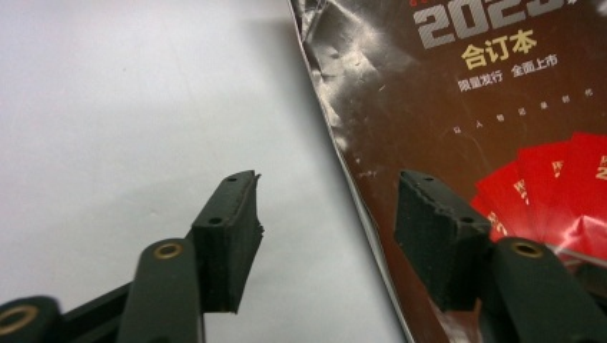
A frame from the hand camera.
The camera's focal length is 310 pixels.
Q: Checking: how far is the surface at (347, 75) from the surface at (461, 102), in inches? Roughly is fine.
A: 3 inches.
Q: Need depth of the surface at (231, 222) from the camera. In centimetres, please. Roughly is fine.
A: 7 centimetres.
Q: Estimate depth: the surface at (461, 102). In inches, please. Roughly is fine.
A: 7 inches.
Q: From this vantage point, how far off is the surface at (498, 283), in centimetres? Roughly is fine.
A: 6 centimetres.
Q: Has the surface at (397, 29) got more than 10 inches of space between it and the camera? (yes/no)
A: No.
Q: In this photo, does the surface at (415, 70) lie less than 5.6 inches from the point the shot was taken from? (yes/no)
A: No.
